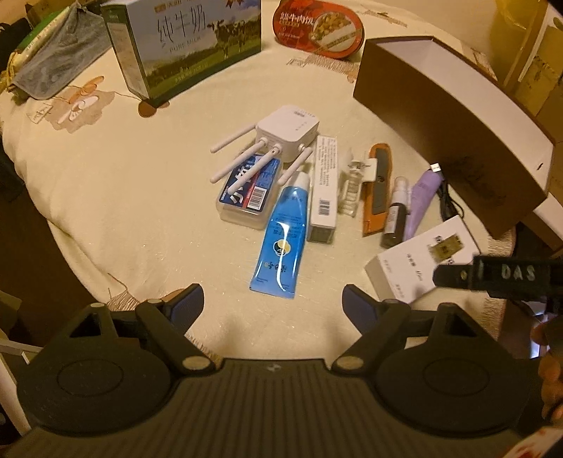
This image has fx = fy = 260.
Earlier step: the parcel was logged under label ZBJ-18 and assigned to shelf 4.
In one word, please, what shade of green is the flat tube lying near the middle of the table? Blue
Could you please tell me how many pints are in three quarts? There are six pints in three quarts.
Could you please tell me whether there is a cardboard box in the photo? Yes, there is a cardboard box in the photo.
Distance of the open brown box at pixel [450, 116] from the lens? About 0.273 meters
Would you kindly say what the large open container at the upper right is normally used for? Storing or carrying items
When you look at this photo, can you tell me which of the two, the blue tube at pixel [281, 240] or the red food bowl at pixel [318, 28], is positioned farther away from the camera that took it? The red food bowl
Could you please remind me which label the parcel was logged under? The parcel was logged under label ZBJ-18.
